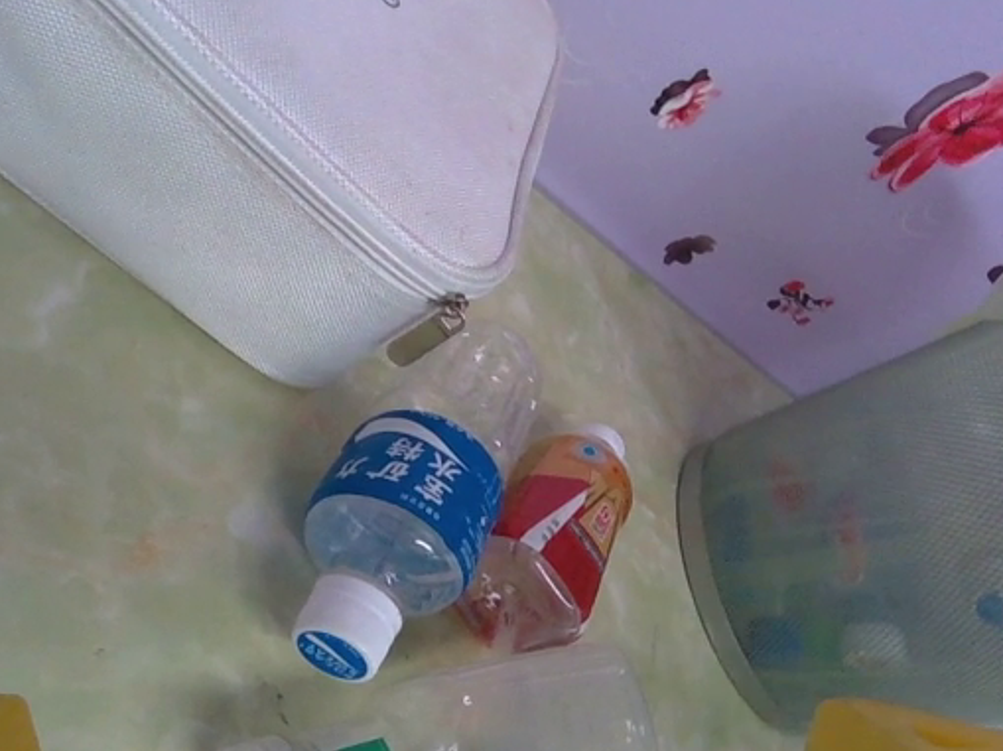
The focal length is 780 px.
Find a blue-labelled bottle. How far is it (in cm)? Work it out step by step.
Location: (402, 507)
Edge pixels: (332, 467), (489, 531)
Span in pixels = sqrt((489 - 332)^2 + (531 - 467)^2) = 170 px
True span ≈ 5.9 cm
Distance from the camera = focal length * true span / span in pixels = 780 * 5.9 / 170 = 27.1 cm
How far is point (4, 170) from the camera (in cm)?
25.3
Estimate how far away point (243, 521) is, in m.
0.28
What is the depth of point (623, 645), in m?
0.41
